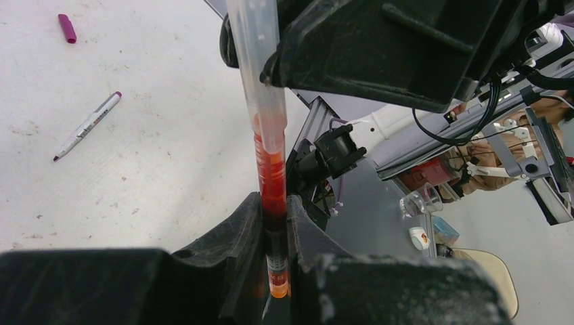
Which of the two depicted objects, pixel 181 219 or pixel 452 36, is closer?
pixel 452 36

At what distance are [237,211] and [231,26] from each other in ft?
0.224

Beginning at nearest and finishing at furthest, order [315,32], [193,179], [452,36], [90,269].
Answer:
[90,269], [315,32], [452,36], [193,179]

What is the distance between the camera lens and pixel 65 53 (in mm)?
392

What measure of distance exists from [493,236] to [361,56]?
9.832 ft

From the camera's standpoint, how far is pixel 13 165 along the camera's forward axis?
29.9cm

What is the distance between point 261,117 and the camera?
8.2cm

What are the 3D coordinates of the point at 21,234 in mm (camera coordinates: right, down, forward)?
(-254, 66, 279)

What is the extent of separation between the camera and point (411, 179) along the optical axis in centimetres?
96.8

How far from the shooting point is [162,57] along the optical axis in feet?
1.673

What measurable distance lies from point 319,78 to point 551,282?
2787 mm

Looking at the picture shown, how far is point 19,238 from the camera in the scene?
27.7 cm

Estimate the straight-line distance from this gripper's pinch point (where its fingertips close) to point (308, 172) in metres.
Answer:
0.433

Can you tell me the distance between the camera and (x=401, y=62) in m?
0.099

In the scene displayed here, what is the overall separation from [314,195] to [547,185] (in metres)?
2.559

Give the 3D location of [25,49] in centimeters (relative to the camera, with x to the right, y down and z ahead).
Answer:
(-32.2, -14.4, 35.9)

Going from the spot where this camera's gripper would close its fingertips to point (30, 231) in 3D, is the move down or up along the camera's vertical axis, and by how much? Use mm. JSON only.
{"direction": "down", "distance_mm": 47}

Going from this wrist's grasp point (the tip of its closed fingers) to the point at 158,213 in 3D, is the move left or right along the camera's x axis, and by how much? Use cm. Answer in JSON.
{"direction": "left", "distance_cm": 15.9}

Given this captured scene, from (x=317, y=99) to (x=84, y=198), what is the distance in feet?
2.095

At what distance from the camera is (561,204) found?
2143 millimetres

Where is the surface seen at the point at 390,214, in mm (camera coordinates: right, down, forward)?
(295, 136, 816)

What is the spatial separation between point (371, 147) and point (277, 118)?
17.78 inches

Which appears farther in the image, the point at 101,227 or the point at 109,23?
the point at 109,23

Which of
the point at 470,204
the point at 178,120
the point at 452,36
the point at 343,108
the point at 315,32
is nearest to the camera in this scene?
the point at 315,32

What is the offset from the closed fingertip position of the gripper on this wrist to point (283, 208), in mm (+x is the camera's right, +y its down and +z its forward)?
(5, -1, -37)

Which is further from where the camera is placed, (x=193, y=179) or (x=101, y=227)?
(x=193, y=179)

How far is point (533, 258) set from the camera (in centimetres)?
215.1
